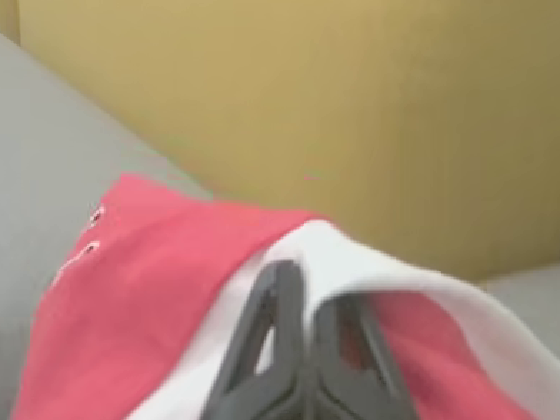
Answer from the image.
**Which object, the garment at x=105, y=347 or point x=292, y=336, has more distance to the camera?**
garment at x=105, y=347

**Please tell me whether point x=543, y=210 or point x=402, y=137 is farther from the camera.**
point x=543, y=210

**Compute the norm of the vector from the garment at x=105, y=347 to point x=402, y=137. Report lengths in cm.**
47.2

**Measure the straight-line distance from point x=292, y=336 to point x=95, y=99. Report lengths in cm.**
104.3

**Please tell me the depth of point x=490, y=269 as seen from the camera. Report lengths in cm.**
65.9

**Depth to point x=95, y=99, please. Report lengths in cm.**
107.4

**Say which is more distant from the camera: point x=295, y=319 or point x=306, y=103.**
point x=306, y=103

